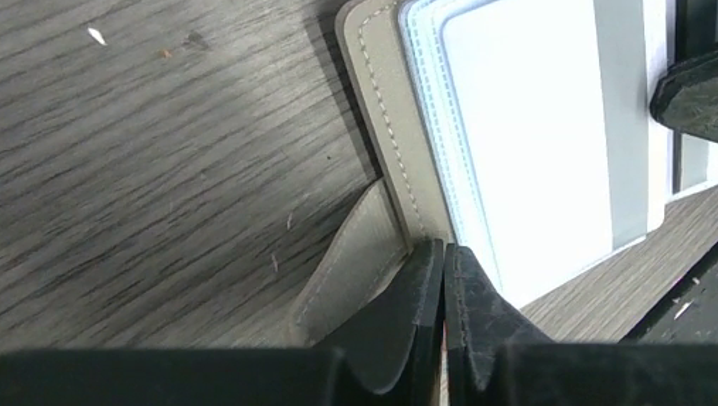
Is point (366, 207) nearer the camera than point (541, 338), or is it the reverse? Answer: point (541, 338)
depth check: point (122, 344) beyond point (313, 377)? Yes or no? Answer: Yes
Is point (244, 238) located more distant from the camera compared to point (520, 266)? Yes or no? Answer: No
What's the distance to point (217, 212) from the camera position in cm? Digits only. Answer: 12.2
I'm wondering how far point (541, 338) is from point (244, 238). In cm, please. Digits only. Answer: 6.4
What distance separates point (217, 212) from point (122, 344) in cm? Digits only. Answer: 2.9
